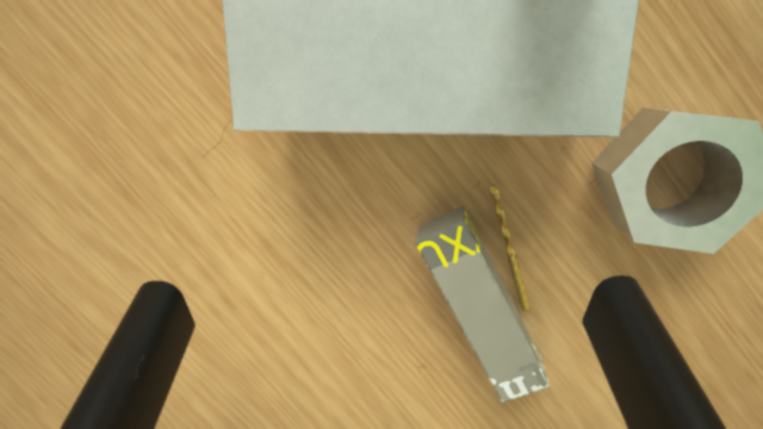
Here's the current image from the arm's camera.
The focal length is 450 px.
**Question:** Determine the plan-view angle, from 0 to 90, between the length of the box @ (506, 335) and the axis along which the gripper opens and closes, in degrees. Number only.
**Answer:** 62

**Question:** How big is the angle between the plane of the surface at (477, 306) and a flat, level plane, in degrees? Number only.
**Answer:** 0

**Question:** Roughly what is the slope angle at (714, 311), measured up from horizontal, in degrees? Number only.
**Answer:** 0

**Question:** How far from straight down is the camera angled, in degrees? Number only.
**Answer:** 18

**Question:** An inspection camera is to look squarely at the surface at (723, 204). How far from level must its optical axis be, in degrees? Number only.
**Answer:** 0

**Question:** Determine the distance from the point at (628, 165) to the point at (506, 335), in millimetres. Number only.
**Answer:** 65

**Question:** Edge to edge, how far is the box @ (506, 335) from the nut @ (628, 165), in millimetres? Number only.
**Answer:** 42

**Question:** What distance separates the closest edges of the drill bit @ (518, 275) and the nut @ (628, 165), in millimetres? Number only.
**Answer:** 31

